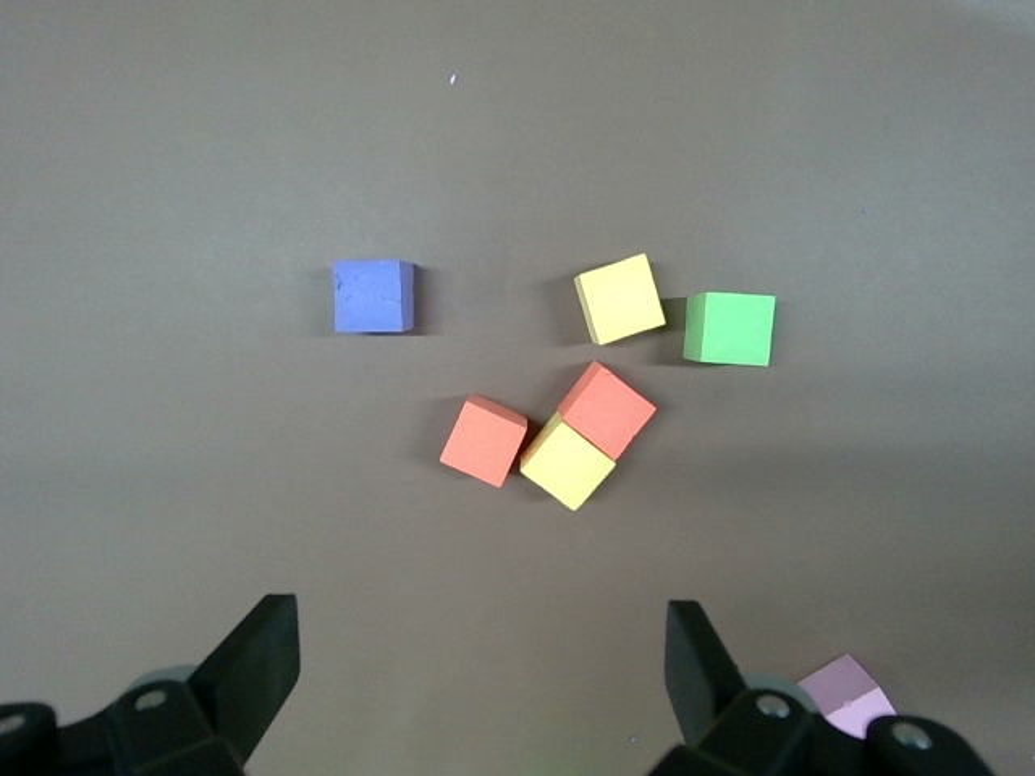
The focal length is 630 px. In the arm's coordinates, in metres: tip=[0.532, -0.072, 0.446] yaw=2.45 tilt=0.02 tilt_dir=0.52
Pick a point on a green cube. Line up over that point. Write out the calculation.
Green cube: pixel (728, 324)
Spot straight below the gripper: (515, 414)
Offset right in the image ≈ 0.187 m
Offset up in the image ≈ 0.078 m
Image right, in the arm's axes = (cos(yaw), sin(yaw)) = (cos(2.45), sin(2.45)) = (-0.770, 0.638)
Image up, in the arm's axes = (-sin(yaw), cos(yaw)) = (-0.638, -0.770)
Move = offset right × image right + offset up × image up = 0.187 × (-0.770, 0.638) + 0.078 × (-0.638, -0.770) = (-0.194, 0.059) m
Target = tip + move = (0.532, -0.072) + (-0.194, 0.059) = (0.338, -0.013) m
Distance to move = √((-0.194)² + 0.059²) = 0.203 m
Lined up already (within 0.02 m)? 0.203 ≥ 0.02, so no
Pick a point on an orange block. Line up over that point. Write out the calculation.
Orange block: pixel (487, 437)
Spot straight below the gripper: (515, 414)
Offset right in the image ≈ -0.024 m
Offset up in the image ≈ -0.016 m
Image right, in the arm's axes = (cos(yaw), sin(yaw)) = (cos(2.45), sin(2.45)) = (-0.770, 0.638)
Image up, in the arm's axes = (-sin(yaw), cos(yaw)) = (-0.638, -0.770)
Move = offset right × image right + offset up × image up = -0.024 × (-0.770, 0.638) + (-0.016) × (-0.638, -0.770) = (0.029, -0.003) m
Target = tip + move = (0.532, -0.072) + (0.029, -0.003) = (0.561, -0.075) m
Distance to move = √(0.029² + (-0.003)²) = 0.029 m
Lined up already (within 0.02 m)? 0.029 ≥ 0.02, so no
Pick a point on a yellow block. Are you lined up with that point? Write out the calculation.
Yellow block: pixel (620, 299)
Spot straight below the gripper: (515, 414)
Offset right in the image ≈ 0.094 m
Offset up in the image ≈ 0.101 m
Image right, in the arm's axes = (cos(yaw), sin(yaw)) = (cos(2.45), sin(2.45)) = (-0.770, 0.638)
Image up, in the arm's axes = (-sin(yaw), cos(yaw)) = (-0.638, -0.770)
Move = offset right × image right + offset up × image up = 0.094 × (-0.770, 0.638) + 0.101 × (-0.638, -0.770) = (-0.137, -0.018) m
Target = tip + move = (0.532, -0.072) + (-0.137, -0.018) = (0.395, -0.090) m
Distance to move = √((-0.137)² + (-0.018)²) = 0.138 m
Lined up (within 0.02 m)? 0.138 ≥ 0.02, so no
